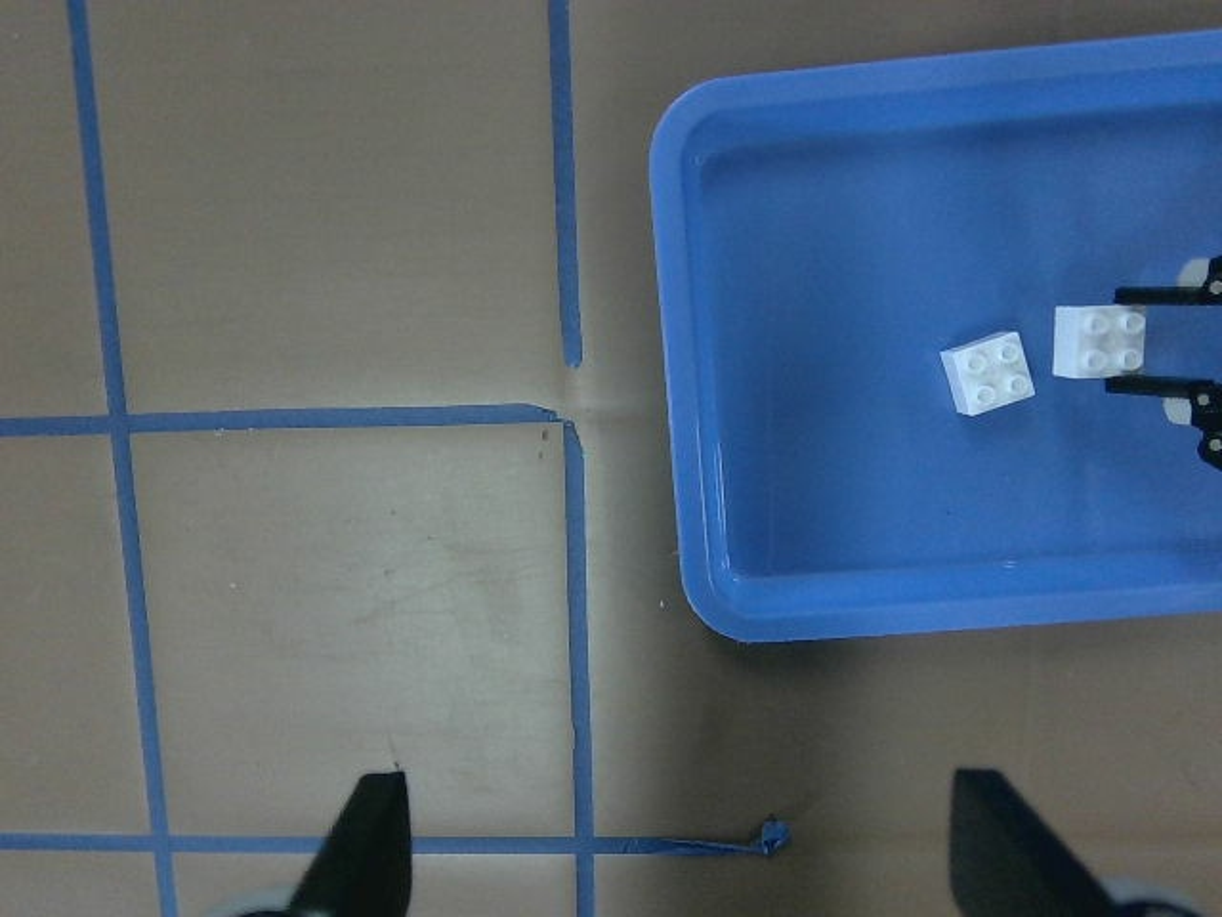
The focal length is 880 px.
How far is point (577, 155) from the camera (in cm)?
44.0
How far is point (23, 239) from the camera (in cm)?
45.9
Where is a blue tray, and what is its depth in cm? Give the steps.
Position in the image: (867, 218)
Edges: (932, 60), (974, 626)
Size in the image = √((974 - 932)² + (626 - 60)²) = 568 px
Actual size ≈ 26.6 cm
Depth = focal length · actual size / size in the image = 880 · 26.6 / 568 = 41.2 cm
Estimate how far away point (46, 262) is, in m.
0.460
